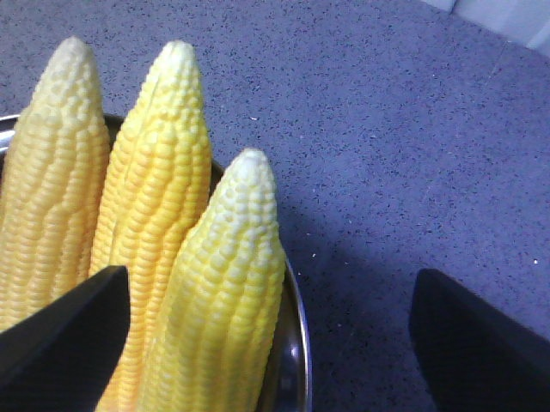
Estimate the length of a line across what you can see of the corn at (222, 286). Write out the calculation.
Physical size ~ 4.1 cm
Edge pixels: (172, 274), (279, 300)
Size in pixels = sqrt((279 - 172)**2 + (300 - 274)**2) = 110 px
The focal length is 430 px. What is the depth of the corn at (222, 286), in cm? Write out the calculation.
Distance = focal length * physical size / size in pixels = 430 * 4.1 / 110 = 16.0 cm
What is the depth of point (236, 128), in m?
0.37
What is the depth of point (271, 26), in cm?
42.1
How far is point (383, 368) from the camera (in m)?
0.30
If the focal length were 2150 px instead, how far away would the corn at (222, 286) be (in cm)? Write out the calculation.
Distance = focal length * physical size / size in pixels = 2150 * 4.1 / 110 = 80.1 cm
